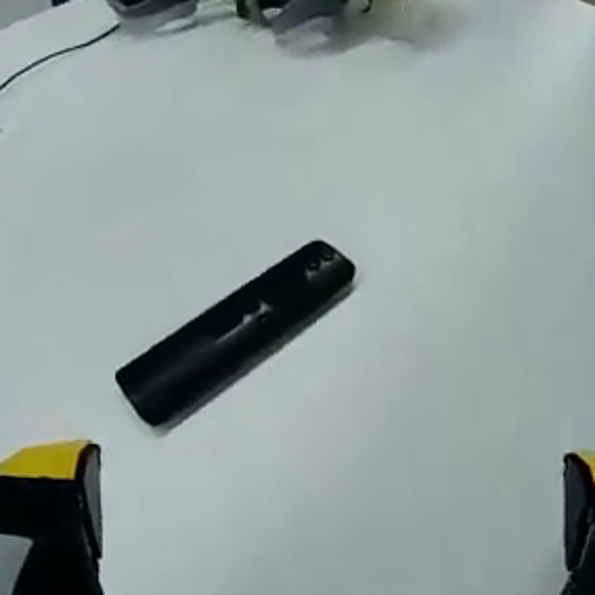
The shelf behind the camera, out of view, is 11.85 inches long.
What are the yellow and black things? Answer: They appear to be the fingers of the gripper.
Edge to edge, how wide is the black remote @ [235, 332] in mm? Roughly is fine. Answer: about 40 mm
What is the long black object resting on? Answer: A white surface
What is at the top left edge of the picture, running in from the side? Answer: It is a thin dark cable.
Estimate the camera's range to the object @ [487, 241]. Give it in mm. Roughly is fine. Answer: about 307 mm
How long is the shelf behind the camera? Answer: The shelf behind the camera is 11.85 inches long.
